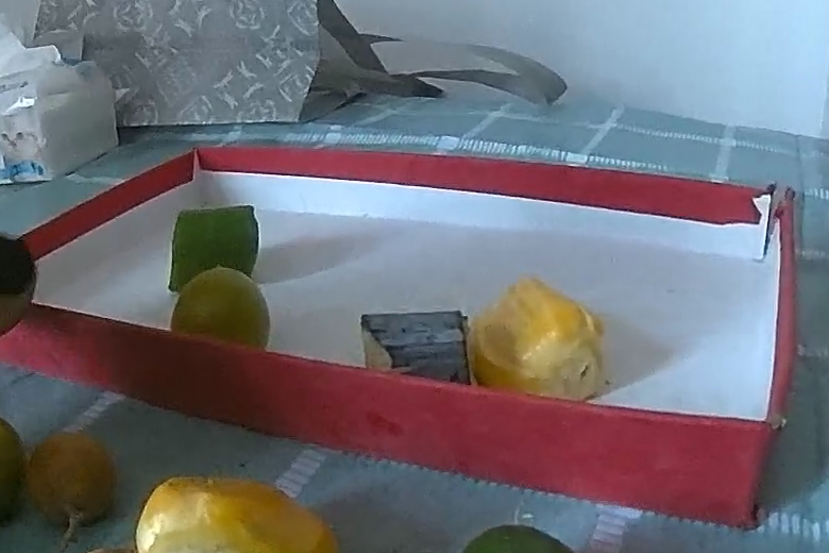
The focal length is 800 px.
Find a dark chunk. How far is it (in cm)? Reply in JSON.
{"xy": [417, 345], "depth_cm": 22.6}
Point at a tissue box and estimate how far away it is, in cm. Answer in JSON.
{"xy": [21, 132], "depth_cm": 46.5}
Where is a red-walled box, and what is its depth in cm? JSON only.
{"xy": [446, 430], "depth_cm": 21.5}
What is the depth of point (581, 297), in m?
0.32
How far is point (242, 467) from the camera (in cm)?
22.6
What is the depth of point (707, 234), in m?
0.36
